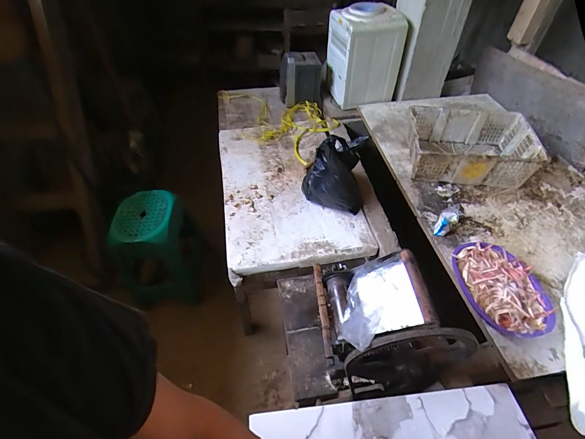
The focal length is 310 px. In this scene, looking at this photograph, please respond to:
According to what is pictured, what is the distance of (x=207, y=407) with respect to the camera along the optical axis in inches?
13.45

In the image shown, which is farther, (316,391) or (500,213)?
(500,213)

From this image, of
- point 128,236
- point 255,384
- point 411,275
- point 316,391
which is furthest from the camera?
point 255,384

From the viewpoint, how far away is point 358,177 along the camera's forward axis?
4.607 ft

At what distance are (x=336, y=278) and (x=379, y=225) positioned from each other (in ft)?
1.619

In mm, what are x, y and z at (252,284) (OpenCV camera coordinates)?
(-147, 237, 1129)

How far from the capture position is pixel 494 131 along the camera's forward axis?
1.429m

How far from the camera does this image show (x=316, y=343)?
87.4cm

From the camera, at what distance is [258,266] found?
1.060m

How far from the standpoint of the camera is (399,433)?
543 millimetres

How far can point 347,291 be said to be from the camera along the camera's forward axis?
686 millimetres

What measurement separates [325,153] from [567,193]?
1016 mm

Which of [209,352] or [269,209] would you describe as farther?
[209,352]

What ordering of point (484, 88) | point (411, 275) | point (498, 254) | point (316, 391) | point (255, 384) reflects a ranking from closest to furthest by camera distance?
point (411, 275) < point (316, 391) < point (498, 254) < point (255, 384) < point (484, 88)

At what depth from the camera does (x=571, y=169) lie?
1340mm

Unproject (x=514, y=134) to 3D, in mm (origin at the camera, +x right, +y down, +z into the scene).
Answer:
(978, -373, 1362)

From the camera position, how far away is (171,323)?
1480 millimetres

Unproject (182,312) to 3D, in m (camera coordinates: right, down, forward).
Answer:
(-0.533, 0.453, 1.507)

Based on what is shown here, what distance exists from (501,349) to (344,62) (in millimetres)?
1359

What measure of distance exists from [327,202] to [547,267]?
75.1 cm

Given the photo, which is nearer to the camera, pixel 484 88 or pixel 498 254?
pixel 498 254

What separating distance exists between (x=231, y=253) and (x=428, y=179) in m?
0.850

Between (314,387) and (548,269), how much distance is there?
84.5 centimetres
